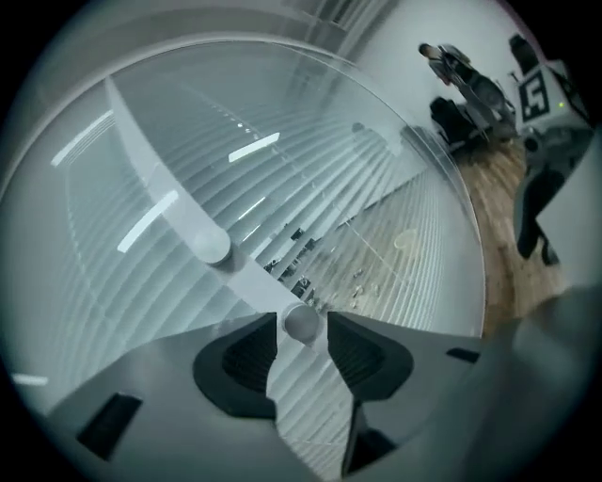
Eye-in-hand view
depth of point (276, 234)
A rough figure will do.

about 18 centimetres

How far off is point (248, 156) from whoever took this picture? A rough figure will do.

about 20 centimetres

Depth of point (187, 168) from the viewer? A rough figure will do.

about 15 centimetres

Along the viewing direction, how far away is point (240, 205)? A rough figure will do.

about 17 centimetres

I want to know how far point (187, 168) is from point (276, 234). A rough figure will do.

about 16 centimetres

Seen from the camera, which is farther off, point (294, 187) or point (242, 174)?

point (294, 187)

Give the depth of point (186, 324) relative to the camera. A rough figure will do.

about 11 centimetres

